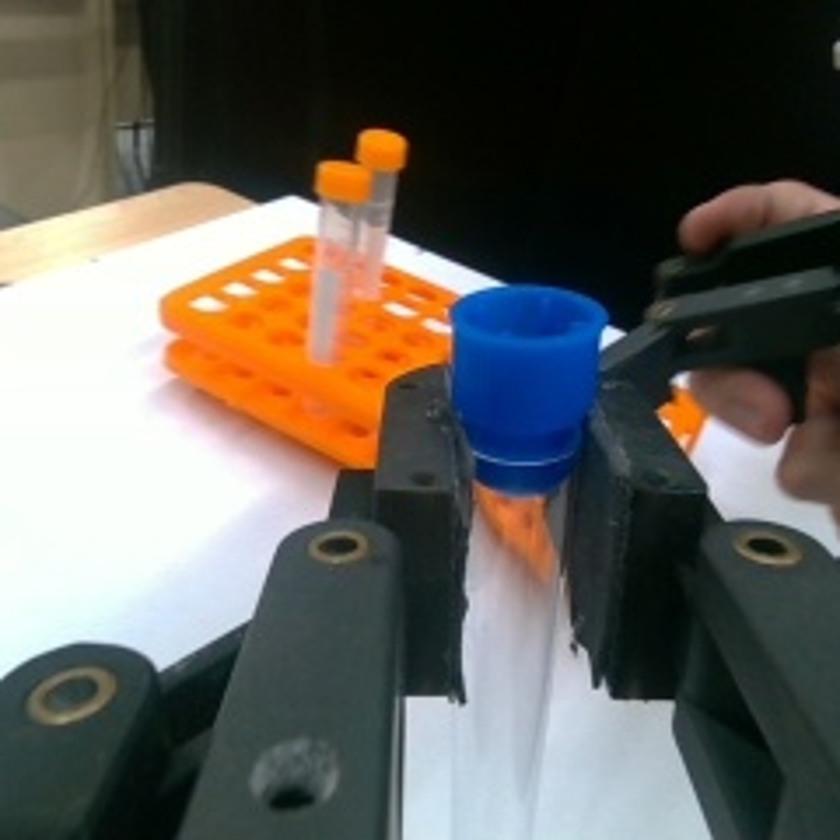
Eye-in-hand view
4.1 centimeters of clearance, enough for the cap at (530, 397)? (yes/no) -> Yes.
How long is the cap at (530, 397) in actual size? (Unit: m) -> Somewhere around 0.029 meters.
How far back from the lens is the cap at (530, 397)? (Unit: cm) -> I'd estimate 9.3 centimeters.
